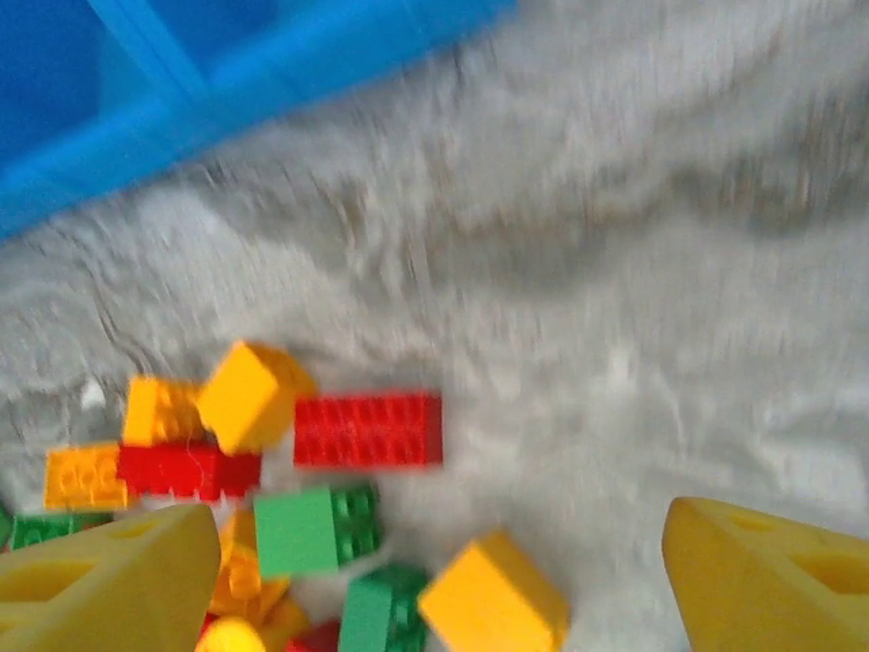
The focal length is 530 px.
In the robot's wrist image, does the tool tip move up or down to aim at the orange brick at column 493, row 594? Down
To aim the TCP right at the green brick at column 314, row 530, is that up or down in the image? Down
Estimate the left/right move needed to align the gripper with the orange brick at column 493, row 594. Right by 2 cm
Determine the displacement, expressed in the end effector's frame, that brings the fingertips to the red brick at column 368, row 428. Left by 3 cm, then down by 6 cm, then forward by 11 cm
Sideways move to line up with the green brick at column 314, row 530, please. Left by 5 cm
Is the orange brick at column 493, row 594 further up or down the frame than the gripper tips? Down
